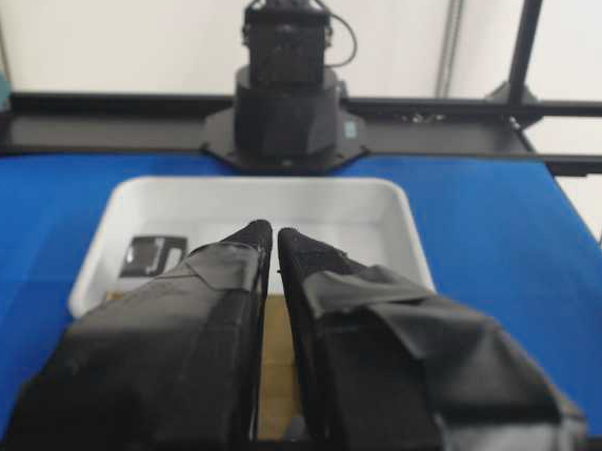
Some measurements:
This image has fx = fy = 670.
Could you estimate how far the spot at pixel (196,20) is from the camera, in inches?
50.1 inches from the camera.
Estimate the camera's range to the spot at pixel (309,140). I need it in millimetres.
Roughly 754 millimetres.
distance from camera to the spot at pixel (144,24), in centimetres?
126.9 centimetres from the camera.
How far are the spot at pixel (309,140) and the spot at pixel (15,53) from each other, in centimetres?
It's about 78.9 centimetres.
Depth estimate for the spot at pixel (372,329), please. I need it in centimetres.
It's about 7.1 centimetres away.
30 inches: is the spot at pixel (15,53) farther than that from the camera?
Yes
